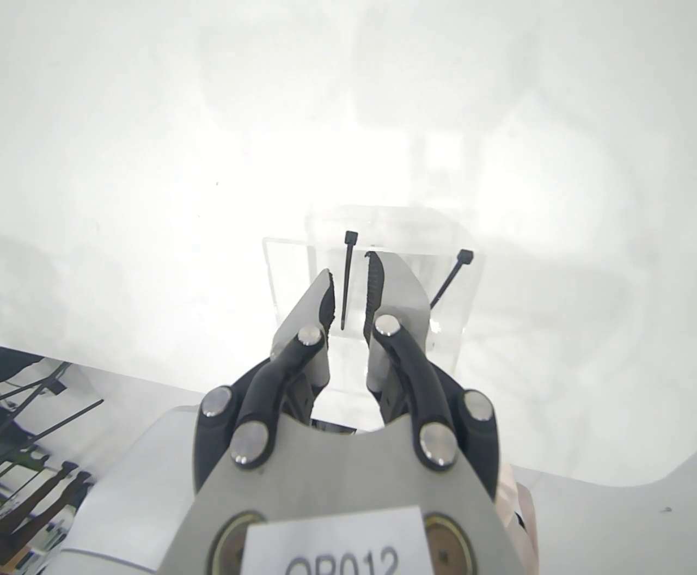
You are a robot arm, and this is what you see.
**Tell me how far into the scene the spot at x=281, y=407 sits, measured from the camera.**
67 mm.

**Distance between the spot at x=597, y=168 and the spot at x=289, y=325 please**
147 mm.

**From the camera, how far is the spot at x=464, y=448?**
62 mm.

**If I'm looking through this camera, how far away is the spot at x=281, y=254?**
161 mm.

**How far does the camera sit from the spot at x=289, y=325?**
94 mm.

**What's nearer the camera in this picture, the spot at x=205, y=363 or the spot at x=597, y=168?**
The spot at x=597, y=168.

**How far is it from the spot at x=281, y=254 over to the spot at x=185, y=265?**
83 mm.

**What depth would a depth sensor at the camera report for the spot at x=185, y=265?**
183 mm.

